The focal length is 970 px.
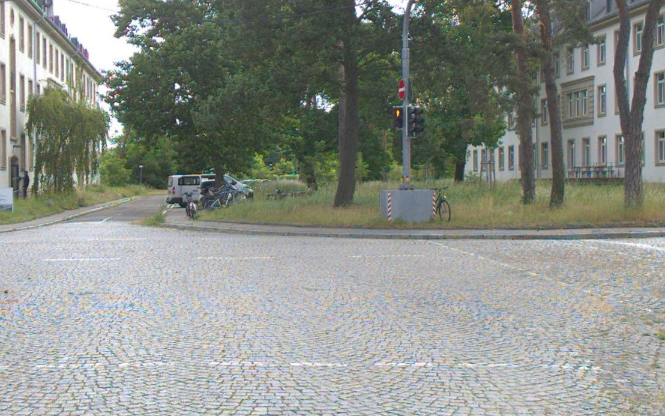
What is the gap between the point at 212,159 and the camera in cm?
4864

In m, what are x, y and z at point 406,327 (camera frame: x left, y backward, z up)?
(-0.77, -10.31, -1.19)

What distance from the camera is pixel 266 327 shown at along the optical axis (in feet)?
33.5

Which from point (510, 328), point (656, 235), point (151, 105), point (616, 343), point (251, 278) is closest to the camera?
point (616, 343)

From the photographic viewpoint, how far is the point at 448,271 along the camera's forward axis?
16.4m

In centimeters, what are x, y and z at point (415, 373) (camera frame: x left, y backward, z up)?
(-65, -788, -126)

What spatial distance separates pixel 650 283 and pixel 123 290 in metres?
7.92

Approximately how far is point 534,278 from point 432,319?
5129 millimetres

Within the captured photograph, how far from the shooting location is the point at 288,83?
32.6 meters

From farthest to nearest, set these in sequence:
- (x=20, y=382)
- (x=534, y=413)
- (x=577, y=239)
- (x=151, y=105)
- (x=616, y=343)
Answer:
(x=151, y=105) > (x=577, y=239) > (x=616, y=343) > (x=20, y=382) > (x=534, y=413)

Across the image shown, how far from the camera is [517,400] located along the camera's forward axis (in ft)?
23.1

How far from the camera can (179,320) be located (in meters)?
10.6

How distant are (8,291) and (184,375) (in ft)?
23.2

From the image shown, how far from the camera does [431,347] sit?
9.14 m

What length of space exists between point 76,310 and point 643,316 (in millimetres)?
6655

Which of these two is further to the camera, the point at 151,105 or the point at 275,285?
the point at 151,105

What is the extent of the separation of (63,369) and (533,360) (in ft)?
13.3

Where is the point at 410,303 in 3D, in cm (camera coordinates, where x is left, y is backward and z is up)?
(-96, -1229, -113)

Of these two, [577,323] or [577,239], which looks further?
[577,239]

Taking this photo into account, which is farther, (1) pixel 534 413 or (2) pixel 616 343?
(2) pixel 616 343

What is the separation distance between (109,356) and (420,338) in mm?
3039

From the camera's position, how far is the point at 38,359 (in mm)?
8341

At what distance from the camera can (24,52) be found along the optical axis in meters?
58.2
